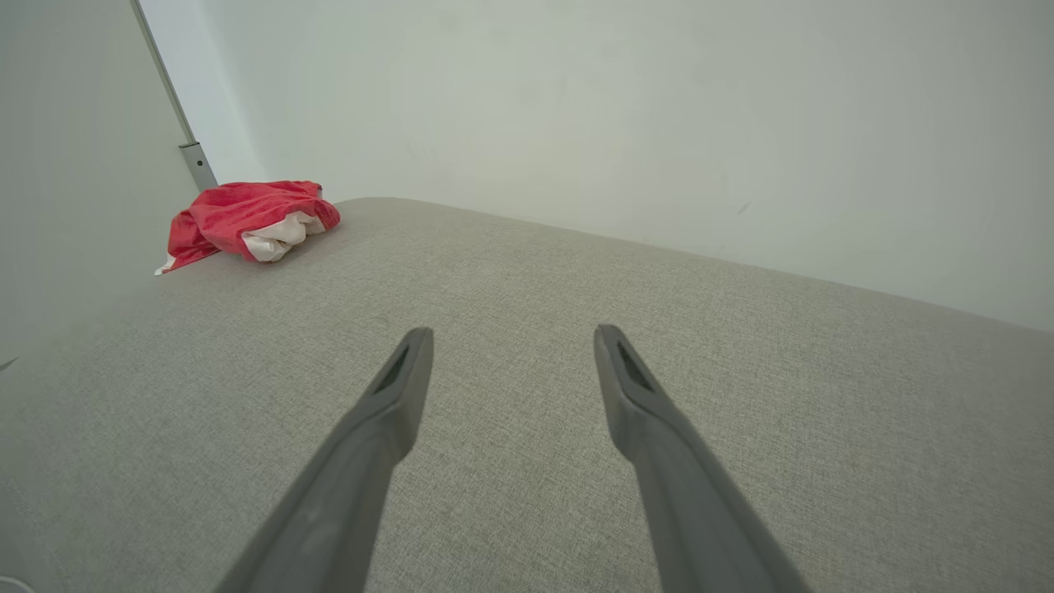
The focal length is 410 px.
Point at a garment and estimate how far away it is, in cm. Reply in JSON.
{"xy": [243, 221], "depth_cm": 38.4}
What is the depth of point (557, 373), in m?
0.259
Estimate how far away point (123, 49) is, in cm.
79.4
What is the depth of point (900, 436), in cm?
21.0
